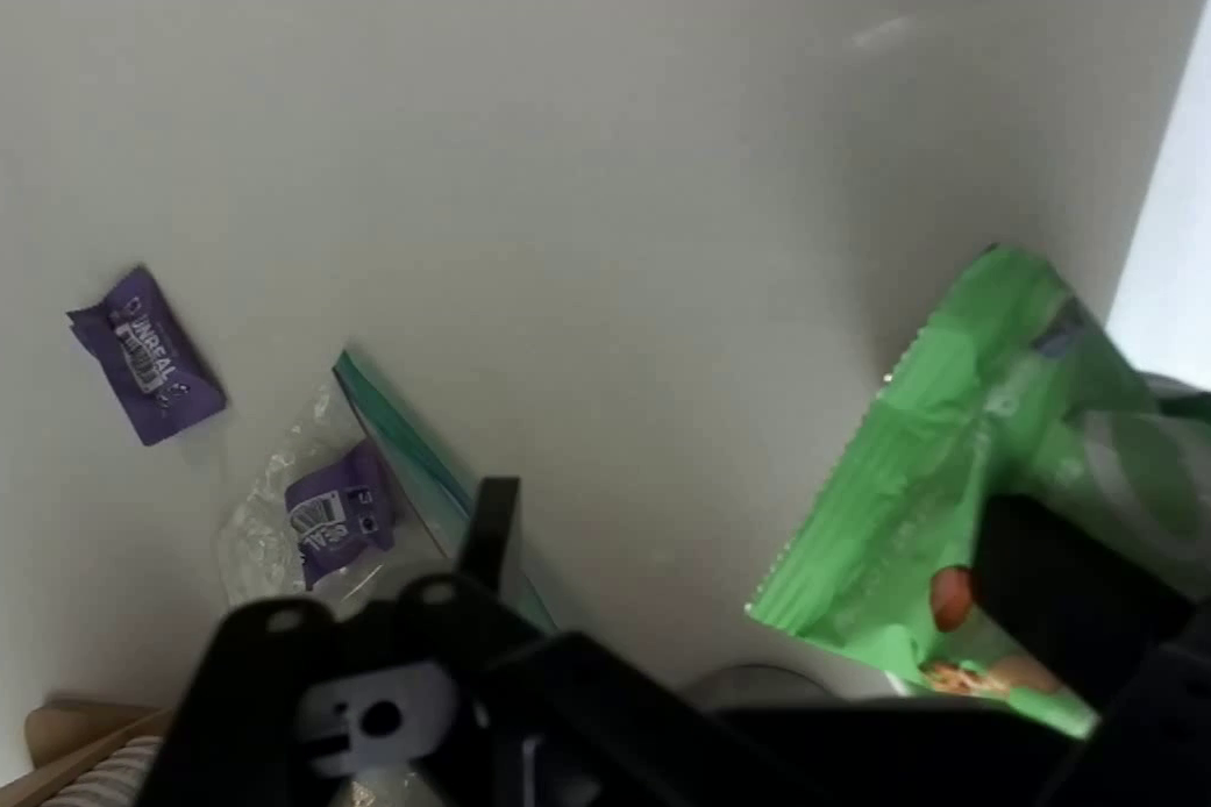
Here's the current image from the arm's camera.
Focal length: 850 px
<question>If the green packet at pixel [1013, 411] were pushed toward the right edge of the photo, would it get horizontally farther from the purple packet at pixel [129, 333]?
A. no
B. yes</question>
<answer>B</answer>
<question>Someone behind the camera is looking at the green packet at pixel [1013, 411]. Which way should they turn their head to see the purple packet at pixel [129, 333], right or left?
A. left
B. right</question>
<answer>A</answer>
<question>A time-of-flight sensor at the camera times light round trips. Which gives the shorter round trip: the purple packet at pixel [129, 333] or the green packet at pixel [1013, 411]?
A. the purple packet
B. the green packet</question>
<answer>B</answer>
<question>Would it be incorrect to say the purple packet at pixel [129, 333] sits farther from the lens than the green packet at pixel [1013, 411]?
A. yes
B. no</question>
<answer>B</answer>
